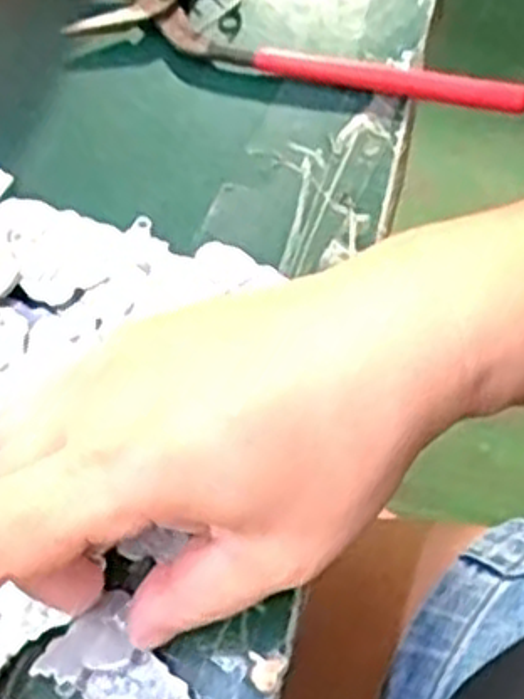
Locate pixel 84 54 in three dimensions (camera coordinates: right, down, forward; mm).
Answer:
(-62, -103, 383)

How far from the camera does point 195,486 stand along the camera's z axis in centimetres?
22.0

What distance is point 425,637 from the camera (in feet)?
1.366

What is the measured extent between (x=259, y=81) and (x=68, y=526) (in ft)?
0.670

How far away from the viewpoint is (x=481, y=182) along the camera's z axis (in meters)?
1.237

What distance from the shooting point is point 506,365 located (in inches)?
9.23

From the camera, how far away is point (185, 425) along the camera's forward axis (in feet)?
0.722

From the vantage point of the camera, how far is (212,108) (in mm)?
368

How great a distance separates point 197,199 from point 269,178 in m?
0.025

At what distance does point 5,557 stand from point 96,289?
0.387 feet

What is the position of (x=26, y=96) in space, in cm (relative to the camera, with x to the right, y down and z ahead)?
(-8.1, -8.7, 37.7)

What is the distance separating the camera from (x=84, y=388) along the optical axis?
0.236m

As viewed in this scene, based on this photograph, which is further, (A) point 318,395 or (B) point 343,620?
(B) point 343,620

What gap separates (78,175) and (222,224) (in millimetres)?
54

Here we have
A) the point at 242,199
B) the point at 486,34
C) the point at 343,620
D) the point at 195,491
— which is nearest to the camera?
the point at 195,491

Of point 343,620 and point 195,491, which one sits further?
point 343,620

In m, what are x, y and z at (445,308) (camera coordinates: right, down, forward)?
(0.042, -0.009, 0.236)

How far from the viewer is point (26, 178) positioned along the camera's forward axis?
0.360m

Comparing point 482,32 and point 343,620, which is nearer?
point 343,620

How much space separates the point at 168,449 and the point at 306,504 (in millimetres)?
33

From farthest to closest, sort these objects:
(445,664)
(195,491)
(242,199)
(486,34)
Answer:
(486,34) → (445,664) → (242,199) → (195,491)

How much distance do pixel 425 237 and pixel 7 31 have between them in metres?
0.205

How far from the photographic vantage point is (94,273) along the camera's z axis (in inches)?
12.95
